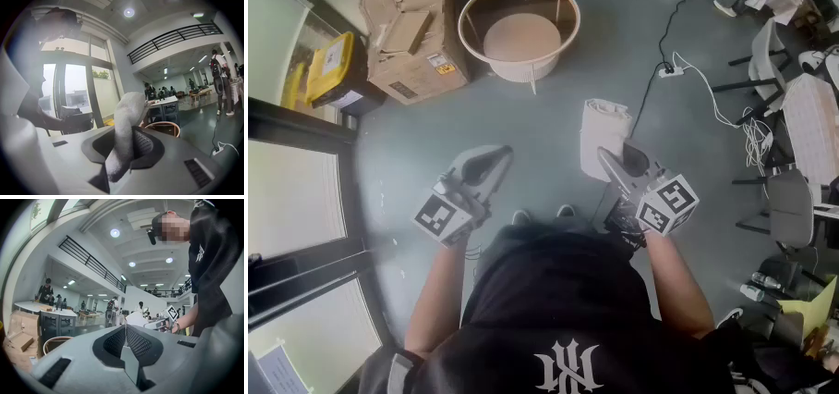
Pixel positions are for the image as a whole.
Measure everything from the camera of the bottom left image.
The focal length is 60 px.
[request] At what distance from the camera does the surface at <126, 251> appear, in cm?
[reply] Roughly 447.9 centimetres.
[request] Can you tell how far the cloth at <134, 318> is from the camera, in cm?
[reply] About 25.7 centimetres from the camera.
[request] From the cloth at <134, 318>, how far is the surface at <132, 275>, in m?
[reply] Straight line: 7.995 metres.
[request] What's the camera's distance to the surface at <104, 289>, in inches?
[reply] Roughly 190.1 inches.
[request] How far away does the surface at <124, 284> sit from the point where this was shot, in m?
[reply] Its depth is about 6.621 metres.
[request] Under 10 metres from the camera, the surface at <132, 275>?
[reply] yes
